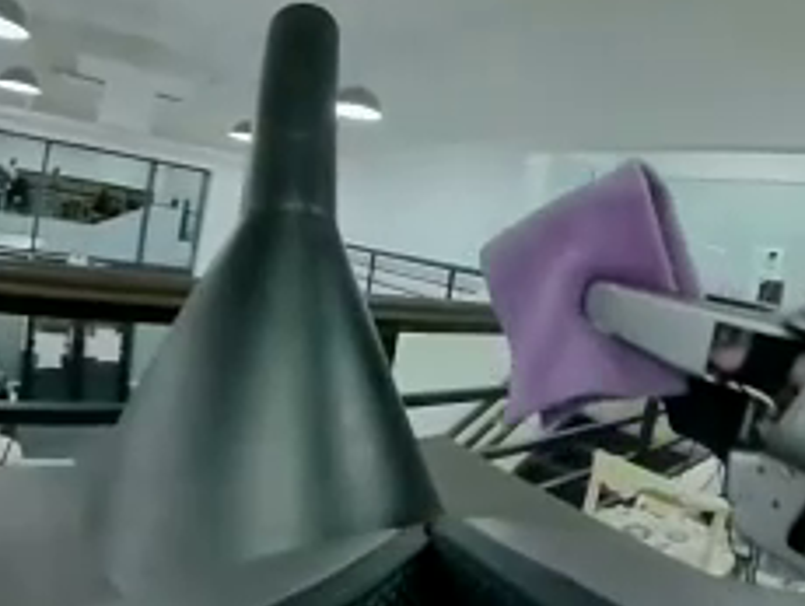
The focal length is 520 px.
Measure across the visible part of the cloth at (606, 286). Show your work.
True size: about 11.6 cm
Edges: (496, 306), (696, 270)
Size in pixels = sqrt((696 - 496)^2 + (306 - 270)^2) = 203 px
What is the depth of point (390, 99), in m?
5.460
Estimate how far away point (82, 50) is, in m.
5.219
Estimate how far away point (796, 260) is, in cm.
362.0
